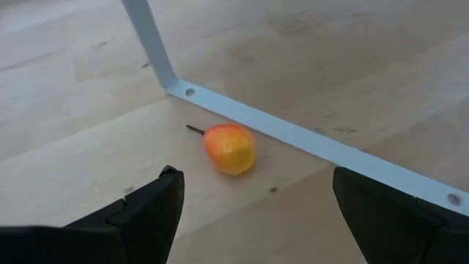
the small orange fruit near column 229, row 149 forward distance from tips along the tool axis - 0.021m
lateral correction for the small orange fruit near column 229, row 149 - left
